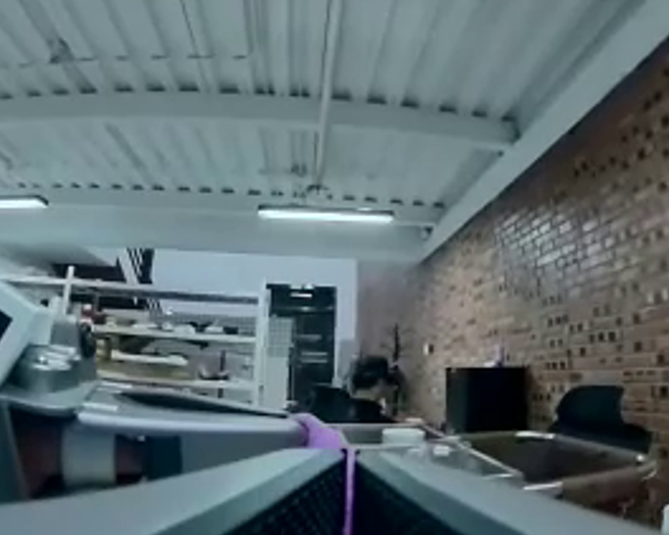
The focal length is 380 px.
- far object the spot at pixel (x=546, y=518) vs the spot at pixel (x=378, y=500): the spot at pixel (x=378, y=500)
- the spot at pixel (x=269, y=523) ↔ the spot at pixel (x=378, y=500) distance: 3 centimetres
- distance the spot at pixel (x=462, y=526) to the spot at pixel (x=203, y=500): 6 centimetres
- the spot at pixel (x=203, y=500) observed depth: 8 centimetres
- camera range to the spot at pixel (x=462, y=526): 7 centimetres
